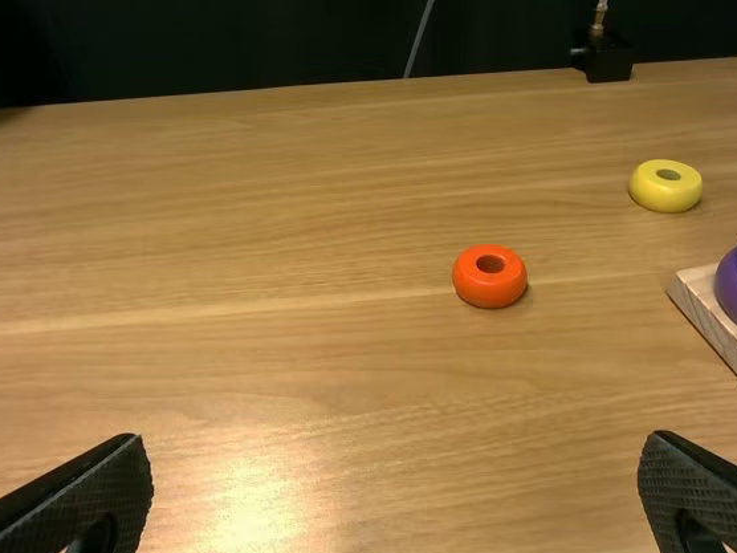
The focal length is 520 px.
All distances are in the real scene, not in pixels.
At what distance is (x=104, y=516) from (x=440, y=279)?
0.268 m

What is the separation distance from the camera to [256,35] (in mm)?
572

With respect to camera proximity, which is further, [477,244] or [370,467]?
[477,244]

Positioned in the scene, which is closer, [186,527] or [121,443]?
[121,443]

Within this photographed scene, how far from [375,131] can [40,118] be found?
36.0 cm

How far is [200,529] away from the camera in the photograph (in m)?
0.213

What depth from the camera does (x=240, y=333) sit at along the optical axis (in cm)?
29.8

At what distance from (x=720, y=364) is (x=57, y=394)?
0.344 m

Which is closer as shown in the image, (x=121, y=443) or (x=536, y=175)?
(x=121, y=443)

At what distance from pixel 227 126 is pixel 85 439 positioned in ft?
1.129

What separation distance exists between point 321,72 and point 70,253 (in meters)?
0.353

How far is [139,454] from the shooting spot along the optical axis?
0.079 meters

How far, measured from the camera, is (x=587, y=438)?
0.232m

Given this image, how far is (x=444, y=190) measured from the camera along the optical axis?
1.313 feet

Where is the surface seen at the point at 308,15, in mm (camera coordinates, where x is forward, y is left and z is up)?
(565, 65, 283)

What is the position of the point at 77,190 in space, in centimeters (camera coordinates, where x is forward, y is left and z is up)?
(43.5, 24.0, 7.1)

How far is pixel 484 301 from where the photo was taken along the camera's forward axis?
29.4 centimetres

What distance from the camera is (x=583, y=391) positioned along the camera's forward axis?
25.1cm

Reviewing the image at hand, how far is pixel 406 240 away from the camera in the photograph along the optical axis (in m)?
0.354

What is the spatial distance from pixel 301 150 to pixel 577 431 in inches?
13.08

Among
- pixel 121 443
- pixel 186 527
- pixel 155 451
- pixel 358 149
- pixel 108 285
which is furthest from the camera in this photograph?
pixel 358 149

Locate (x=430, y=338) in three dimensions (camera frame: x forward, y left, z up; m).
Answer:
(0.286, -0.034, -0.034)

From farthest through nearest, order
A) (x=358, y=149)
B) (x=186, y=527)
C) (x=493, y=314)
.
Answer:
(x=358, y=149)
(x=493, y=314)
(x=186, y=527)
